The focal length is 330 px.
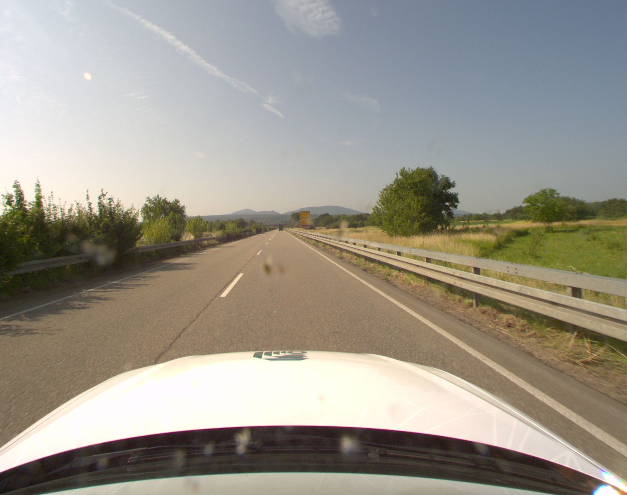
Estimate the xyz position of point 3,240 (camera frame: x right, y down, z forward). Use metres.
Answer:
(-7.47, -0.14, 7.06)

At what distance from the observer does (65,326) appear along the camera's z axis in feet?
16.0

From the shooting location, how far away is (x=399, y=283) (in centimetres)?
952

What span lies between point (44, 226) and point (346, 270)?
9592 mm

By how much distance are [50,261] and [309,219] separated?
230 ft

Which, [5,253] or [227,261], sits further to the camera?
[227,261]

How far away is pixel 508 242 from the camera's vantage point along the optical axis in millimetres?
39663

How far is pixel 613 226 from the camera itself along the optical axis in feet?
202

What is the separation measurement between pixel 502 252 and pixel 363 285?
1012 inches

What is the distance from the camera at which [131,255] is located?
1319 centimetres

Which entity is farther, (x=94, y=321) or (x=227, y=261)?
(x=227, y=261)

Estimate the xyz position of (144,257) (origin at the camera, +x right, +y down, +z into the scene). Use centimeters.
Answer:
(-865, 53, 1583)

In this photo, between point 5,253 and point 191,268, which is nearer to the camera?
point 5,253

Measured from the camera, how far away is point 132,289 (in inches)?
321

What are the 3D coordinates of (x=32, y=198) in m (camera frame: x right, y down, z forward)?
(-8.37, -1.42, 8.76)

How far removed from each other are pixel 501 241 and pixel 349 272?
30.2 m

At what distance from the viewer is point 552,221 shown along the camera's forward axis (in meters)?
67.2

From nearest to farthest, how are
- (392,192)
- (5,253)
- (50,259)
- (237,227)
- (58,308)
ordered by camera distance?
(58,308)
(5,253)
(50,259)
(392,192)
(237,227)

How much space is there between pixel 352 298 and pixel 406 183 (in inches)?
1531

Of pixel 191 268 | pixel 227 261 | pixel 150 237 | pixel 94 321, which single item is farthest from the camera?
pixel 150 237

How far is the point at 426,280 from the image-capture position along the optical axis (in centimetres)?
853

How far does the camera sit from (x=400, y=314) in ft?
19.4

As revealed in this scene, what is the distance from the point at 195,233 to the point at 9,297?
20.1 m
